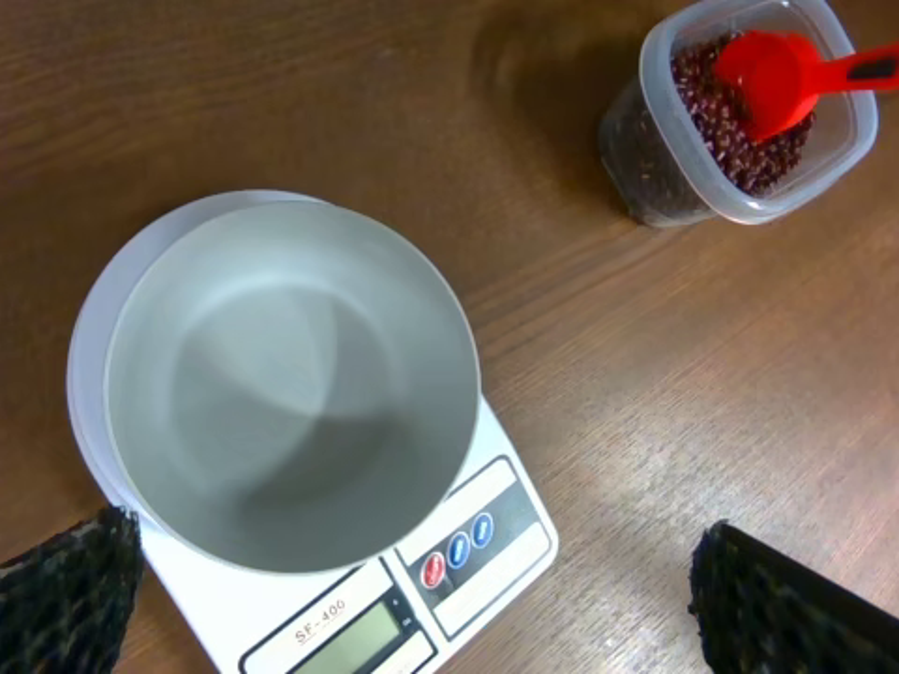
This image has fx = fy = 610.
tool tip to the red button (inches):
7.2
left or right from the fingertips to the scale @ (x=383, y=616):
left
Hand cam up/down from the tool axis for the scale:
down
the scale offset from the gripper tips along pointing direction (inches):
4.2
